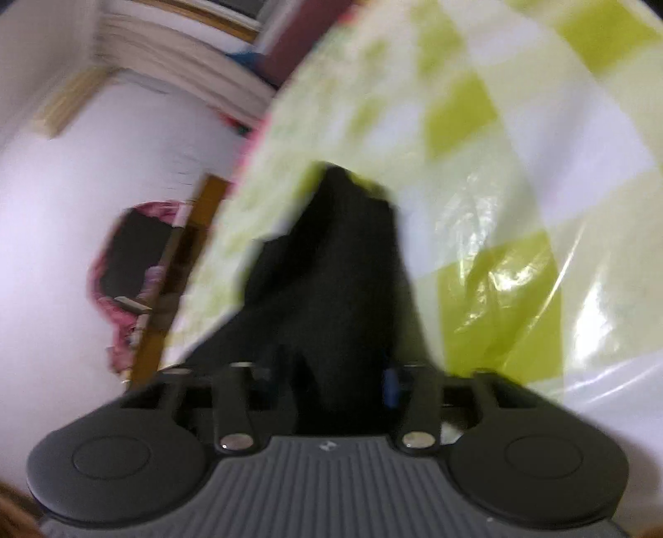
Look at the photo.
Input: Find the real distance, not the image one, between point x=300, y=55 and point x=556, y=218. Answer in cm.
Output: 222.4
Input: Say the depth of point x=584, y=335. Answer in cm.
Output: 6.1
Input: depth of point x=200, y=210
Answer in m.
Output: 1.592
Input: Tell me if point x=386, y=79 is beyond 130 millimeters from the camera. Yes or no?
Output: Yes.
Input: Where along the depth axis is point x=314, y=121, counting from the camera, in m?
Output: 0.429
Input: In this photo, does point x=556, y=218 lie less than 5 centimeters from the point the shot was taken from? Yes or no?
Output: No.
